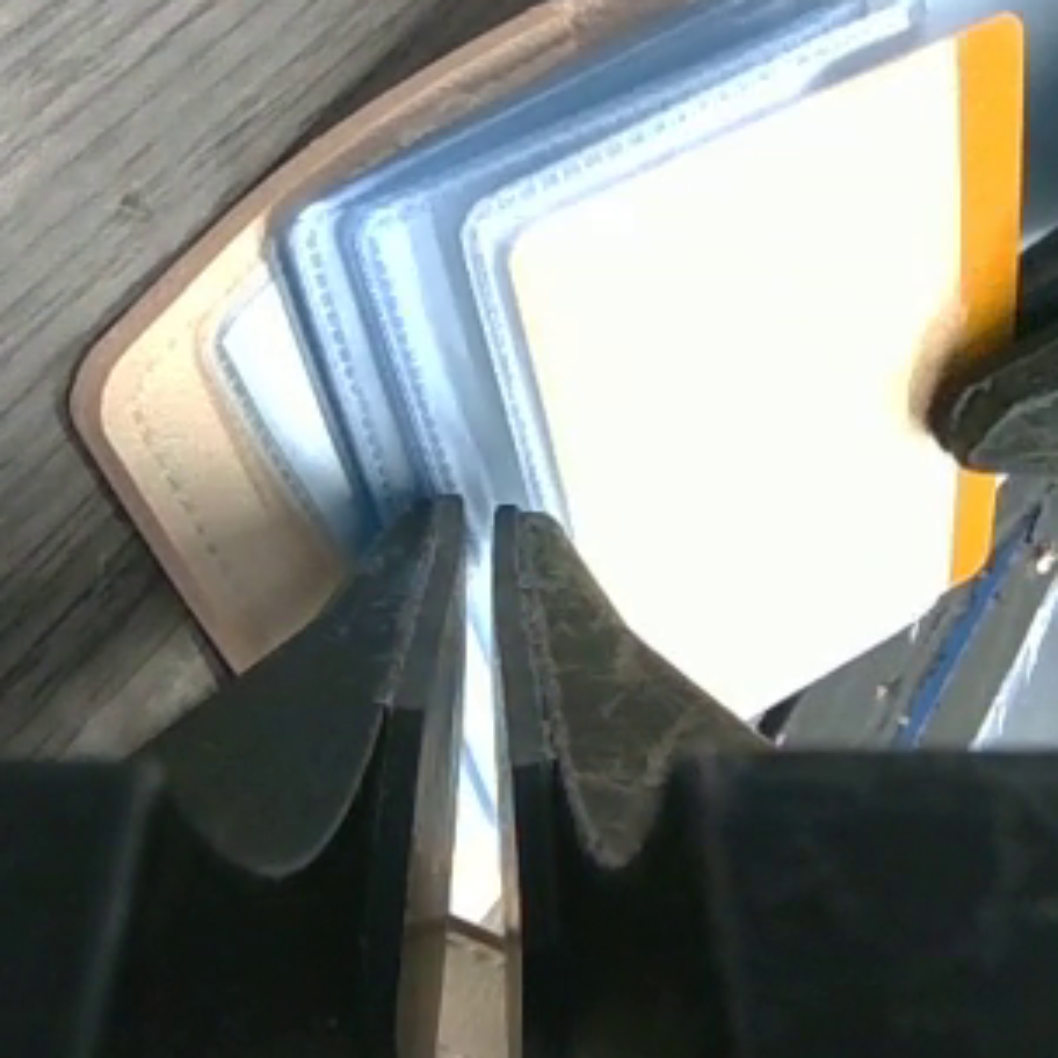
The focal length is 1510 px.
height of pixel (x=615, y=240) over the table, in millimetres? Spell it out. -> Twenty-two millimetres.
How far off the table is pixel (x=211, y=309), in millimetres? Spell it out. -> Zero millimetres.
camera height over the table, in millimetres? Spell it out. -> Ninety-one millimetres.
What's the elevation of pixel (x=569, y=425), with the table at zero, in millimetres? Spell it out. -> Eighteen millimetres.
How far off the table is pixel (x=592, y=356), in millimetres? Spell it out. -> Twenty millimetres.
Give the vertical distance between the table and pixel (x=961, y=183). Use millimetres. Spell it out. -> Forty-one millimetres.
